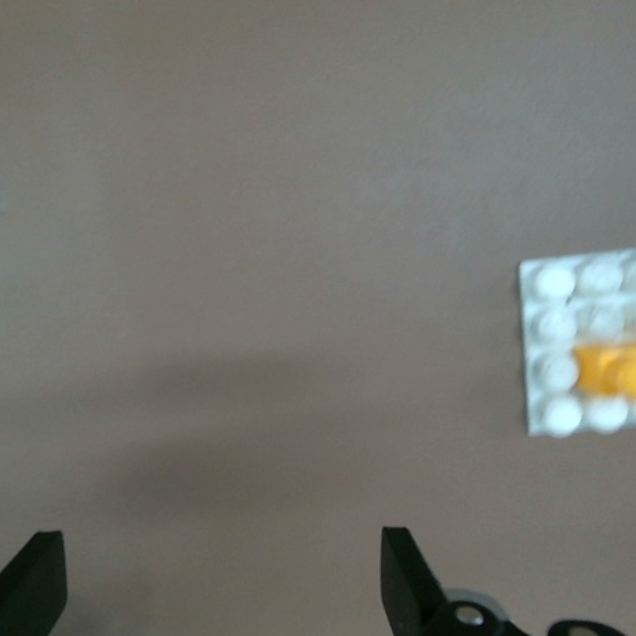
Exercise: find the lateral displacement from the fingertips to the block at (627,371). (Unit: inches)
Right 10.0 inches

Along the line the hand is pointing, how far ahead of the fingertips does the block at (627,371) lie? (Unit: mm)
190 millimetres

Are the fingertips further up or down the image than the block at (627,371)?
Down

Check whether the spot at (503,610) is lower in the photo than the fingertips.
Yes

